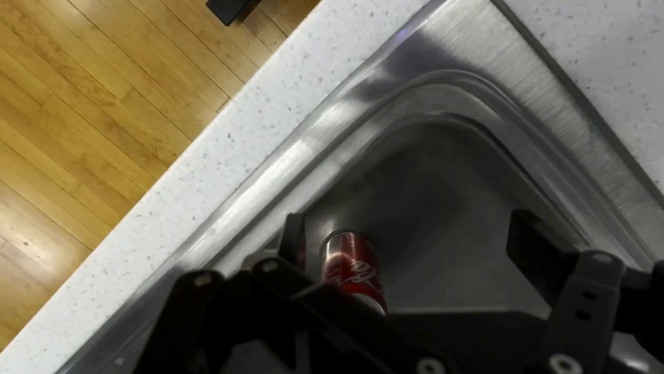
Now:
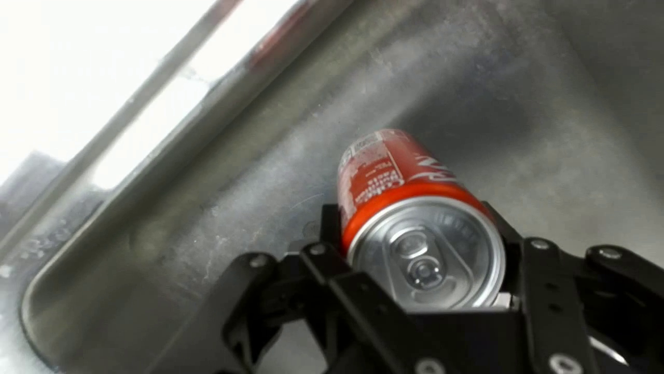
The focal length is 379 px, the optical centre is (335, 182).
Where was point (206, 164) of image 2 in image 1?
hidden
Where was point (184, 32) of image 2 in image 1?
[241, 227]
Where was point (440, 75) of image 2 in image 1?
[408, 191]
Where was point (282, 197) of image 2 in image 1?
hidden
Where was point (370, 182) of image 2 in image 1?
hidden
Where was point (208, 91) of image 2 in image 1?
[253, 252]
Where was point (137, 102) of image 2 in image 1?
[211, 263]
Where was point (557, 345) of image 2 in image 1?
on the gripper
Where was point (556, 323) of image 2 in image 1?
on the gripper
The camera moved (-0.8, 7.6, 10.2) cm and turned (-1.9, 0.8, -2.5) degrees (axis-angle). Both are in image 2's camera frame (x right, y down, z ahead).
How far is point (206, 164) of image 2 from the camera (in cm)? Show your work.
Match in image 1: hidden, so can't triangulate
Depth ≈ 29.7 cm
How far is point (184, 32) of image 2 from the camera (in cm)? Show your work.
Match in image 1: (241, 227)
Lens distortion: small
With the camera's turn undone = (241, 227) rotated by (1.9, -0.8, 2.5) degrees = (234, 210)
Parallax in y = 210 − 32 = 178 px
Pixels from centre = 210 − 182 = 28 px
Depth = (focal length × move down − pixels from centre × move ahead) / parallax = (379 × 7.6 − 28 × 10.2) / 178 = (2880.4 − 285.6) / 178 = 2594.8 / 178 = 14.6 cm
